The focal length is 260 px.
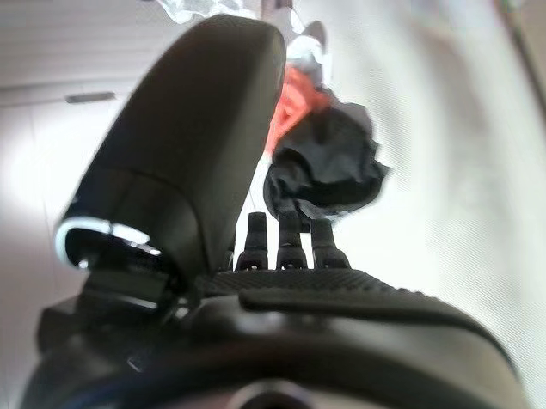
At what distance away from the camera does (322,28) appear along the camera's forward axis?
0.476 m

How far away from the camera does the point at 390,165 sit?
44.1 cm

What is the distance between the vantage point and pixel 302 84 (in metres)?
0.480

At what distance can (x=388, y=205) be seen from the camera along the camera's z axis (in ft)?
1.451

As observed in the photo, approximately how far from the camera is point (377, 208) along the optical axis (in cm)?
44.6

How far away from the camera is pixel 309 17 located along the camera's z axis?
48.0 cm
